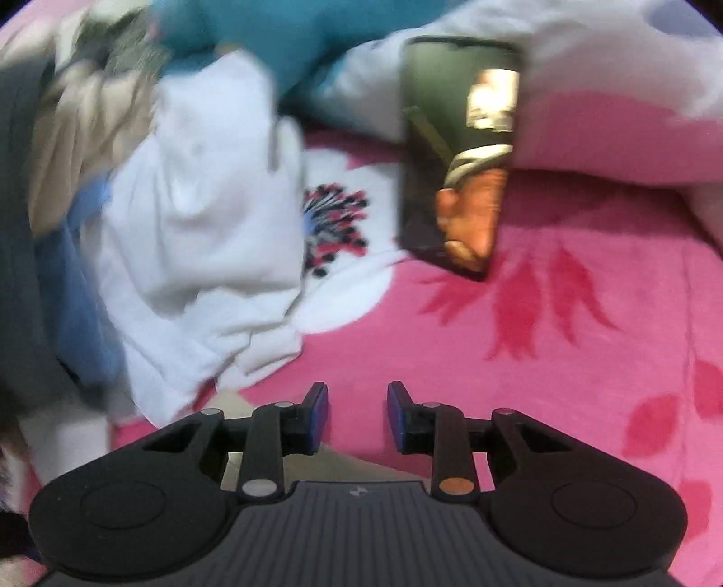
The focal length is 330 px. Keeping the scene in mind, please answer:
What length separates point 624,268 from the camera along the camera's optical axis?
18.7 centimetres

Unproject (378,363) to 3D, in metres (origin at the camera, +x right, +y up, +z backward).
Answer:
(0.011, -0.033, -0.195)

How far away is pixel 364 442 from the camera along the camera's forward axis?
170 mm

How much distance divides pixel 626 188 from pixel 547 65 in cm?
17.2

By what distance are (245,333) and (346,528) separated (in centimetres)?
16.3

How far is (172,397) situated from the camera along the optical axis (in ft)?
0.608

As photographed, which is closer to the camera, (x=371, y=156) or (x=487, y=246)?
(x=487, y=246)

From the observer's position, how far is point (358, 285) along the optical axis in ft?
0.736

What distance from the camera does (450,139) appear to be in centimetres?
18.0

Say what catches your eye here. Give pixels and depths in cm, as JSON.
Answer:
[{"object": "lit screen", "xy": [457, 153], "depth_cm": 18.2}, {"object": "pink sheet", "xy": [564, 361], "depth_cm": 17.0}]

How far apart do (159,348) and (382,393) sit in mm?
150

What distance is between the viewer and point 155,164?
18.2 centimetres

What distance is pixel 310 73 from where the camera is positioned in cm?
25.8

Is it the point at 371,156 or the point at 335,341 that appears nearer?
the point at 335,341

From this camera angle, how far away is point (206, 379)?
0.189 m

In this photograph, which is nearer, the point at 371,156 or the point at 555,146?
the point at 555,146

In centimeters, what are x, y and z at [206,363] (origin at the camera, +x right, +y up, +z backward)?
(-9.3, -3.4, -18.8)

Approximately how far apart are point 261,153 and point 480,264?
15.4 cm
